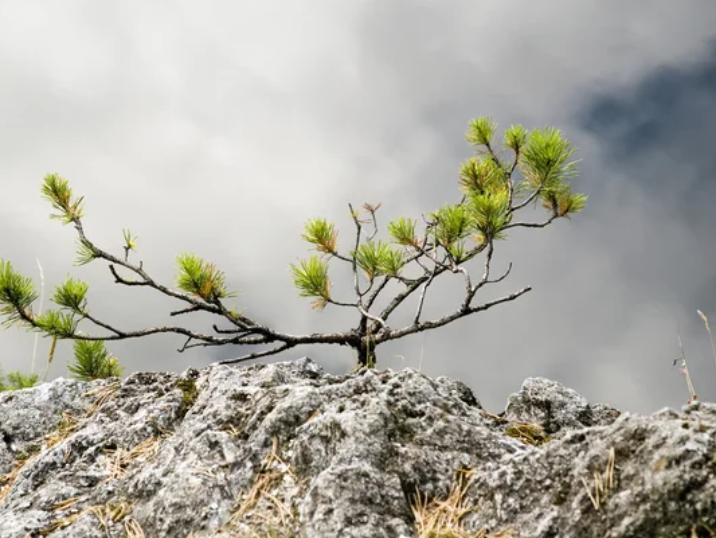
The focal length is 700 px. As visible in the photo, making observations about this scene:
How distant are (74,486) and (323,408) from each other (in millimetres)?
1112

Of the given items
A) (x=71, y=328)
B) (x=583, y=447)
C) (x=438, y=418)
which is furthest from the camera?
(x=71, y=328)

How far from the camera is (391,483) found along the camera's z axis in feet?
7.30

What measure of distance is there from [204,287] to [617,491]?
4351 mm

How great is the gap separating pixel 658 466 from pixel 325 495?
96 cm

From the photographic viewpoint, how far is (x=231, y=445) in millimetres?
2625

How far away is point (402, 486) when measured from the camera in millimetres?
2267

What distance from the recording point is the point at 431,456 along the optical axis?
7.81ft

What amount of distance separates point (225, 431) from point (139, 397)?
2.73 feet

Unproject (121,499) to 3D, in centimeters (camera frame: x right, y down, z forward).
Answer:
(-90, 88, 266)

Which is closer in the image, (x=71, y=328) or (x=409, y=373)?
(x=409, y=373)

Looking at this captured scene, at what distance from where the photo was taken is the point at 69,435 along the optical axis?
3460 mm

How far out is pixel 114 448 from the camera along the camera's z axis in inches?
121

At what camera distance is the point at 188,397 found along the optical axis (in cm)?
331

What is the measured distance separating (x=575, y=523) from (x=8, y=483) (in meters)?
2.68

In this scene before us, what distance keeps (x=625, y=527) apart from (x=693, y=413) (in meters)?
0.45

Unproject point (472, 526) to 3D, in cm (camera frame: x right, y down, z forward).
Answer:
(35, 79, 214)

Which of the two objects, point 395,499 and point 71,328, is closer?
point 395,499

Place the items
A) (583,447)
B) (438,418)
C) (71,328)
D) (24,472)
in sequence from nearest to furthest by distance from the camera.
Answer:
1. (583,447)
2. (438,418)
3. (24,472)
4. (71,328)

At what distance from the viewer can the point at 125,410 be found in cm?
332

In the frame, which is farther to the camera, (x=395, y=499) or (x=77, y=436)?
(x=77, y=436)

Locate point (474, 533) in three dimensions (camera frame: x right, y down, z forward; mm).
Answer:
(355, 801, 2117)

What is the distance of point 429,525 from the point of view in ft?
6.93
